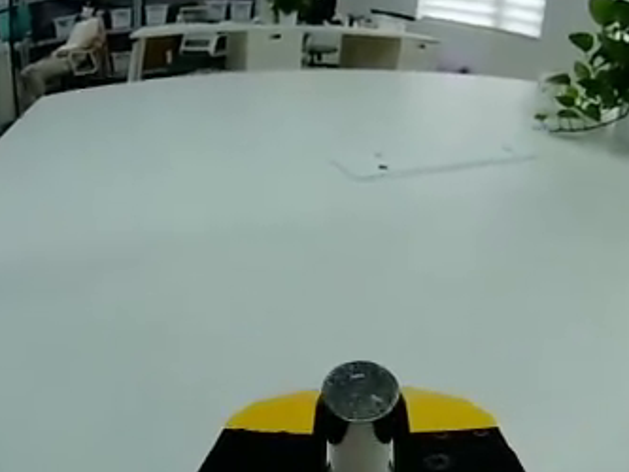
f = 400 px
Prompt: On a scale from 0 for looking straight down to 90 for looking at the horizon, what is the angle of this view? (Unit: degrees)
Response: 57 degrees

